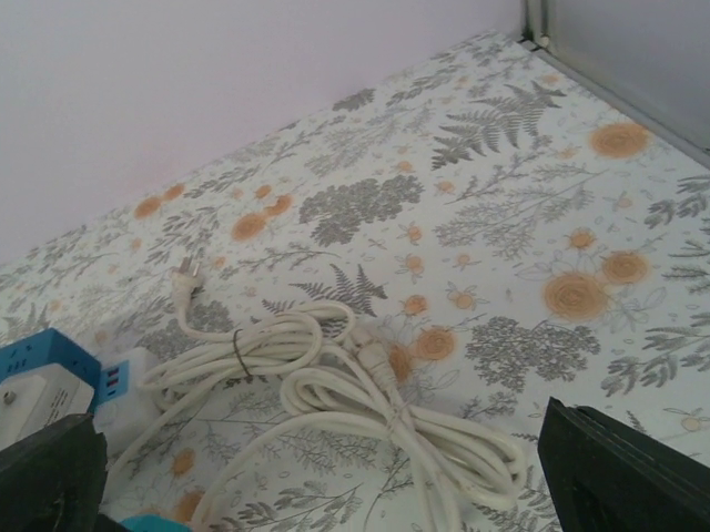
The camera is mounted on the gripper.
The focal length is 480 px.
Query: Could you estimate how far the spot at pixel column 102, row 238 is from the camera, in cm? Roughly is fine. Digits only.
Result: 59
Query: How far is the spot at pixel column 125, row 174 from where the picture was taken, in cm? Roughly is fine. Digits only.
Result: 60
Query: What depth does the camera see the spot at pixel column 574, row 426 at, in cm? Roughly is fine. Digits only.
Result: 9
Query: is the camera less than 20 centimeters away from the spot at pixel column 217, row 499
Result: No.
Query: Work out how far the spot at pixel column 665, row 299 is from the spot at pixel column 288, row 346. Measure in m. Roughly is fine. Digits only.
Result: 0.27
